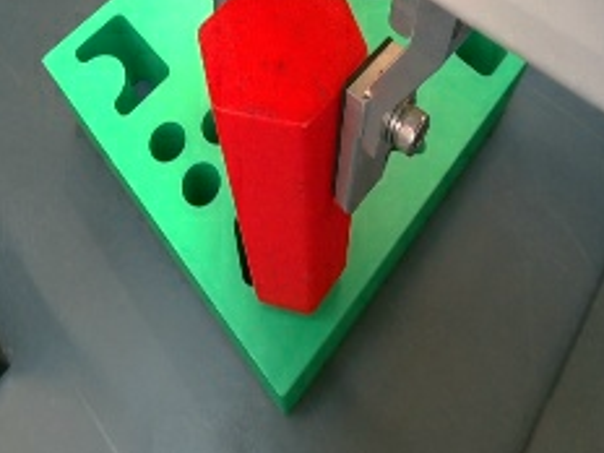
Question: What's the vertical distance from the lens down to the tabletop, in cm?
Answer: About 24 cm

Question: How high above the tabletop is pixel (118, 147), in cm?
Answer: About 5 cm

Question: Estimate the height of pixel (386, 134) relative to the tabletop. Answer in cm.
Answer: About 14 cm

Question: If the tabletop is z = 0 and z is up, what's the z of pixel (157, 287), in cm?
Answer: About 0 cm

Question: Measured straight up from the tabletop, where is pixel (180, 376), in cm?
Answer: About 0 cm

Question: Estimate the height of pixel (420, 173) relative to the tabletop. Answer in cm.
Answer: About 5 cm

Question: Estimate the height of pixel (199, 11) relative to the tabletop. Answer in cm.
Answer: About 5 cm

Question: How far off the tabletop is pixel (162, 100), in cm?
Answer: About 5 cm

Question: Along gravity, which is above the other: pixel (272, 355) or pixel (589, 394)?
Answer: Pixel (272, 355)

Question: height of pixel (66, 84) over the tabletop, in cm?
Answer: About 5 cm

